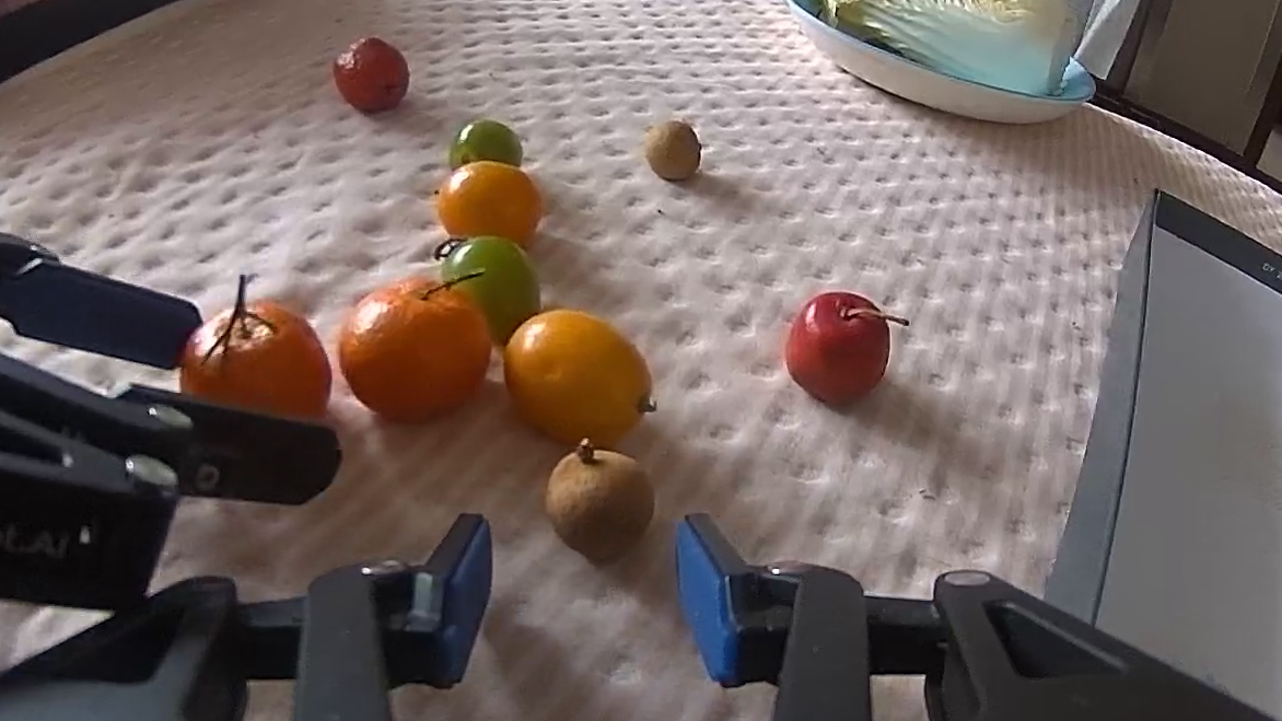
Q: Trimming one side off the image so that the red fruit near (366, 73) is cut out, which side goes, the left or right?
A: left
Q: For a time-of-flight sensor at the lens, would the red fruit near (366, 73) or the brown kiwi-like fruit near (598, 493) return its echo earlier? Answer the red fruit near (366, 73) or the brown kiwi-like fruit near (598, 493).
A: the brown kiwi-like fruit
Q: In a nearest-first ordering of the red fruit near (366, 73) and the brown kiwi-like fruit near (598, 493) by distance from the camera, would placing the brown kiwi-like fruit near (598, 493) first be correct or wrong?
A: correct
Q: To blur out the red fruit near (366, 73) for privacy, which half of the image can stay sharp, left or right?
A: right
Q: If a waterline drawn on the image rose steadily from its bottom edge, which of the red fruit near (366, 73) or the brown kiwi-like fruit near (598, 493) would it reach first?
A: the brown kiwi-like fruit
